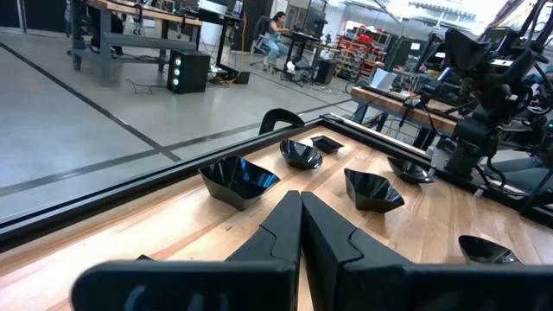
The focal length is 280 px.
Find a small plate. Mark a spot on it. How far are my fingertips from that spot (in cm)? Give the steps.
Where the fingertips would meet: pixel (304, 207), depth ≈ 11.0 cm
Small plate: pixel (327, 145), depth ≈ 64.2 cm
Forward = object depth − fingertip depth = 64.2 − 11.0 = 53.2 cm
Right of the fingertips ≈ 10.1 cm
Down from the fingertips ≈ -4.8 cm
Distance = √(forward² + right² + down²) = √(53.2² + 10.1² + (-4.8)²) = 54.4 cm
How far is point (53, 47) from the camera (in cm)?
376.3
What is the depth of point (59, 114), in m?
2.228
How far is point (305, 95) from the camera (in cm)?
516.1
